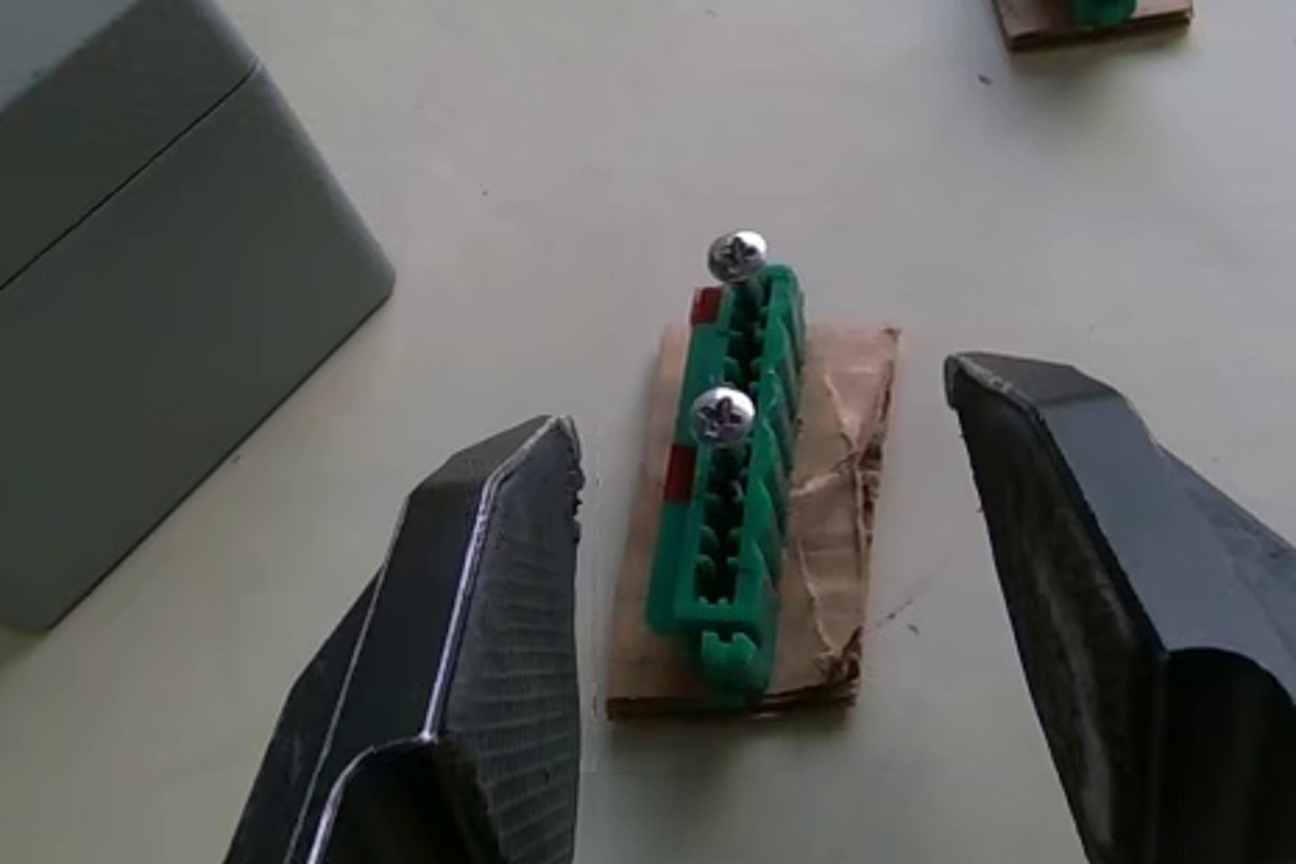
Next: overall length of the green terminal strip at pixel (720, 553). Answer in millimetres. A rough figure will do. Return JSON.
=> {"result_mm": 44}
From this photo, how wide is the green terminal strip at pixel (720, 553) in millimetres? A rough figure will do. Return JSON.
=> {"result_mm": 13}
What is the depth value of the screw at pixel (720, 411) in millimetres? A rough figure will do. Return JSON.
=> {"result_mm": 115}
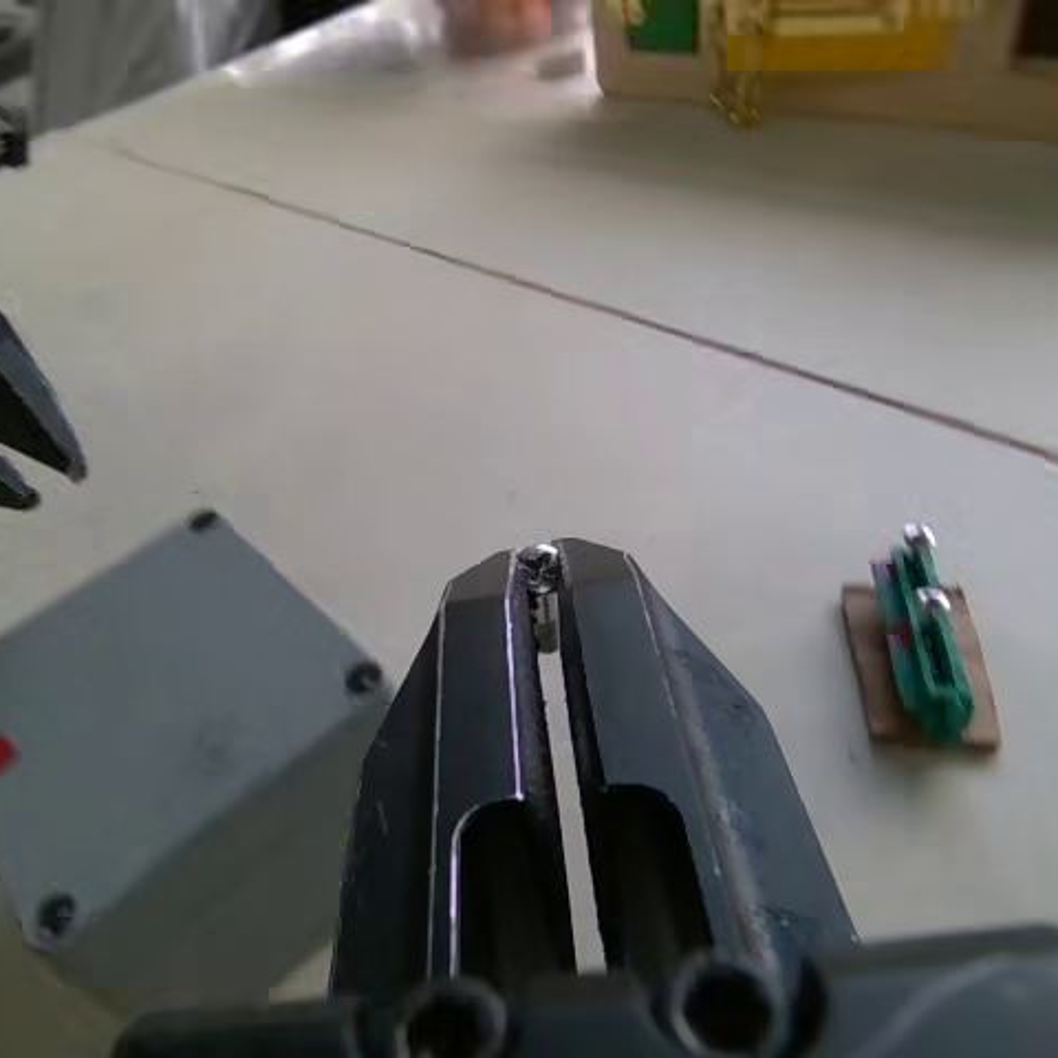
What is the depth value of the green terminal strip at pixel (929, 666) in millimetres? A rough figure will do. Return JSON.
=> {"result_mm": 172}
